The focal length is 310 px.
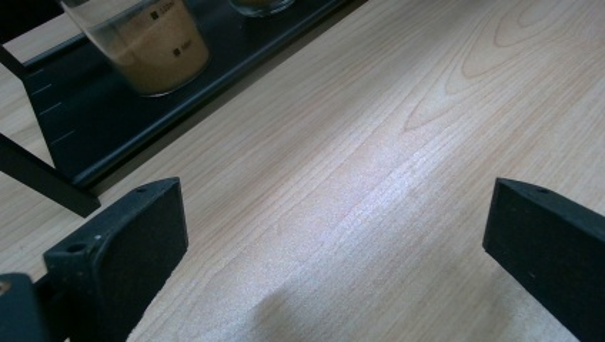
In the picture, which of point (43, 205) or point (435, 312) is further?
point (43, 205)

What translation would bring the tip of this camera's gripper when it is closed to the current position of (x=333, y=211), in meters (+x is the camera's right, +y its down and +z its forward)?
(0.005, 0.012, 0.036)

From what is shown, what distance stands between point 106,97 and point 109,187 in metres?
0.104

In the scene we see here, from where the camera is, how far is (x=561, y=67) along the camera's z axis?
17.3 cm

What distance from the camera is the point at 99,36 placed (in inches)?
8.07

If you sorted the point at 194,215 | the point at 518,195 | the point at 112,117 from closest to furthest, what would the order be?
the point at 518,195, the point at 194,215, the point at 112,117

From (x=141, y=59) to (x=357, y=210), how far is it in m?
0.186

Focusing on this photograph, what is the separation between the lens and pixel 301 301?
0.126 metres

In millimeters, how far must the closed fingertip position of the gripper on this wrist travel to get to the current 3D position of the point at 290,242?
43

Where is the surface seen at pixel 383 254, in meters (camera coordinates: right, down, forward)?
(0.034, 0.035, 0.130)

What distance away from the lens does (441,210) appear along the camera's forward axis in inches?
5.35

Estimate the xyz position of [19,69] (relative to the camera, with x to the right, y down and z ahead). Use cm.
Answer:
(-29.7, -10.8, 32.2)

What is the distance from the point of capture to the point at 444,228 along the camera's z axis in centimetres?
13.0

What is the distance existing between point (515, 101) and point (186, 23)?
0.220 m

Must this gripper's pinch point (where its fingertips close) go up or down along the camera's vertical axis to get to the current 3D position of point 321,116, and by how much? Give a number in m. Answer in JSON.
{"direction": "up", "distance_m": 0.042}

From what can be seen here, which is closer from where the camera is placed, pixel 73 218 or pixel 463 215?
pixel 463 215

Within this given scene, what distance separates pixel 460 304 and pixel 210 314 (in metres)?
0.099

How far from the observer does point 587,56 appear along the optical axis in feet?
0.572

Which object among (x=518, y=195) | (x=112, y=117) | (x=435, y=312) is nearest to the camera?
(x=518, y=195)

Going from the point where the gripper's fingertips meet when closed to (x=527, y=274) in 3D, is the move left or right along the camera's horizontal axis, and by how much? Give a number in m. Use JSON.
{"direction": "right", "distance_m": 0.044}

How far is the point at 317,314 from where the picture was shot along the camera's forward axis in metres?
0.121

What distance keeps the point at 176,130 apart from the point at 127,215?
6.56 inches

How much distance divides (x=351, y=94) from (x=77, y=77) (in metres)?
0.276

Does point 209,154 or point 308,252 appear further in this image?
point 209,154

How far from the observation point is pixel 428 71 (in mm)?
198

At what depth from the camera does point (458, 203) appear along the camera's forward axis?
0.446 ft

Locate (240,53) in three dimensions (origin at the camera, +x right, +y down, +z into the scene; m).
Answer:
(-0.051, -0.098, 0.255)
